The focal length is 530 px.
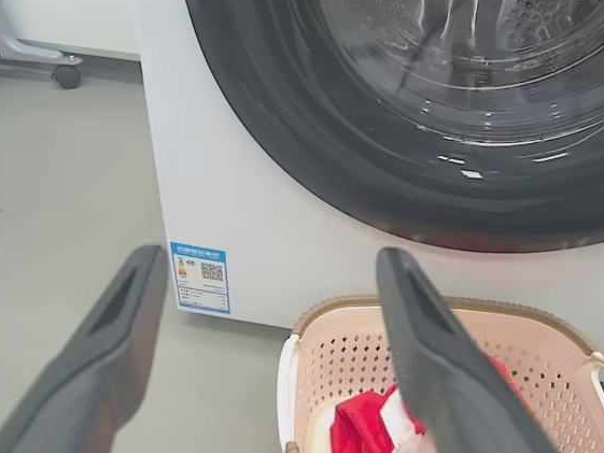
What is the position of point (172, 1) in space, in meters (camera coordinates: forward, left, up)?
(0.403, 0.101, 0.176)

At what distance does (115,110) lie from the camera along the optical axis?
1.09m

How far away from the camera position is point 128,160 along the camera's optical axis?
0.94 meters

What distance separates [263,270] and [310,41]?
25.8 cm

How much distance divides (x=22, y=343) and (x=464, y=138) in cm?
53.9

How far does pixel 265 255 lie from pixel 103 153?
540 millimetres

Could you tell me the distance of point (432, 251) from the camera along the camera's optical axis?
51.6 cm

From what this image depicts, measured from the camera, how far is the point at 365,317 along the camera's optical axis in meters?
0.52

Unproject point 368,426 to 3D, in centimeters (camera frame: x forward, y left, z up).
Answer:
(49.4, -6.1, -18.6)

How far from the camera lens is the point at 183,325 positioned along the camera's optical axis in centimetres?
65.4

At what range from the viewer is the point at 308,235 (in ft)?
1.74

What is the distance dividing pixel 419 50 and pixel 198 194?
0.812 feet

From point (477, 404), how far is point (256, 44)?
371mm

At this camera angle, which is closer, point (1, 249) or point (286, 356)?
point (286, 356)

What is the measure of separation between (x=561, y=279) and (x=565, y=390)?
10.3cm

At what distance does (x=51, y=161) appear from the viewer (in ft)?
3.03

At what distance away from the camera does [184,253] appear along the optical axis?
1.902 feet

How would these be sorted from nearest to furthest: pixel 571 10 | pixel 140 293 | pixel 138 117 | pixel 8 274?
pixel 140 293 → pixel 571 10 → pixel 8 274 → pixel 138 117

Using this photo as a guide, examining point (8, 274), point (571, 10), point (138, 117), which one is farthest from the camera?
point (138, 117)

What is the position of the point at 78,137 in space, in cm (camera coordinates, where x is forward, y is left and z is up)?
(99.5, 43.1, 17.1)

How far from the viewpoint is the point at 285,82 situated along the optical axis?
1.345 ft

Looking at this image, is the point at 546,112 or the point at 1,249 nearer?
the point at 546,112
